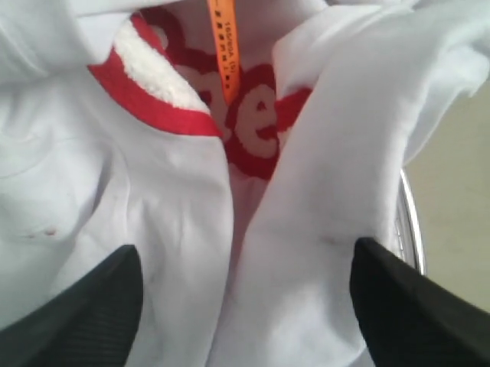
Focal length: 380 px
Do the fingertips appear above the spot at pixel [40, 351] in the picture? yes
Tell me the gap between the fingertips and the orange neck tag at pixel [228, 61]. approximately 3.7in
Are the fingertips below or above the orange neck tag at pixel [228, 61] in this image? below
